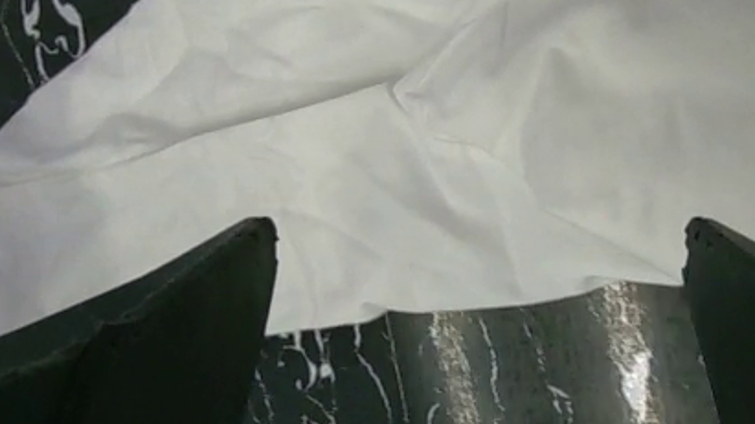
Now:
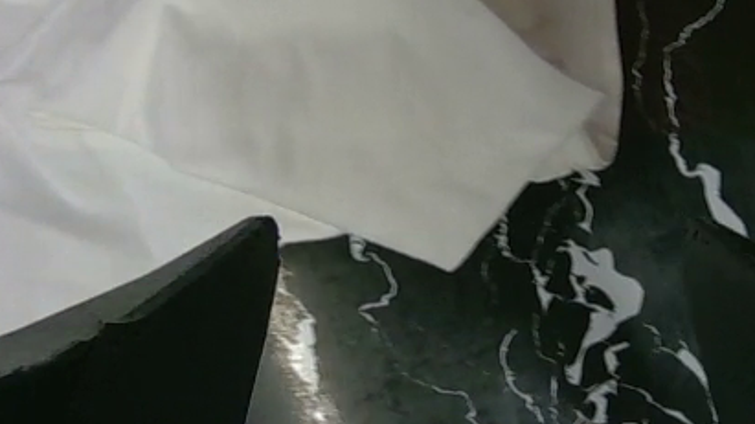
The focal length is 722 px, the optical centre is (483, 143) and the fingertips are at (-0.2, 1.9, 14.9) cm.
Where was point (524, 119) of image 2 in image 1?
out of view
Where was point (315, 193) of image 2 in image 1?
[672, 254]
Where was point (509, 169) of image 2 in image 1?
out of view
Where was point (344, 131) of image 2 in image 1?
[712, 198]
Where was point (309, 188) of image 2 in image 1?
[668, 246]
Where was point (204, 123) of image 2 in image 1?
[573, 168]
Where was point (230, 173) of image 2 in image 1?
[591, 219]
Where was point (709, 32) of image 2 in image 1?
out of view
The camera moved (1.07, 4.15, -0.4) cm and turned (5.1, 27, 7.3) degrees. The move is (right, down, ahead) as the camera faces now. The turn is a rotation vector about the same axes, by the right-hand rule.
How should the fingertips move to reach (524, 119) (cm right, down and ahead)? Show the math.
Same point in image 1: out of view, so can't triangulate
Depth ~ 24.3 cm
Right of the camera = (x - centre x) * depth / focal length = (524 - 483) * 24.3 / 722 = 1.4 cm
Down from the camera = (y - centre y) * depth / focal length = (119 - 143) * 24.3 / 722 = -0.8 cm
Offset = (right, down, depth) - fingertips = (1.4, -0.8, 24.3) - (-0.2, 1.9, 14.9) = (1.6, -2.7, 9.4) cm
Between the fingers? no
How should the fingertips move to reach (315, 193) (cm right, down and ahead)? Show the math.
Same point in image 1: (672, 254)
Lens distortion: small
Without the rotation = (672, 254) rotated by (-5.1, -27, -7.3) degrees = (343, 317)
Disparity in y = 317 - 193 = 124 px
Pixels from centre = 317 - 143 = 174 px
Depth = (focal length * move down - pixels from centre * move ahead) / disparity = (722 * 4.15 - 174 * (-0.4)) / 124 = (2996.3 - (-69.6)) / 124 = 3065.9 / 124 = 24.7 cm
Right of the camera = (x - centre x) * depth / focal length = (315 - 483) * 24.7 / 722 = -5.7 cm
Down from the camera = (y - centre y) * depth / focal length = (193 - 143) * 24.7 / 722 = 1.7 cm
Offset = (right, down, depth) - fingertips = (-5.7, 1.7, 24.7) - (-0.2, 1.9, 14.9) = (-5.5, -0.2, 9.8) cm
Between the fingers? no
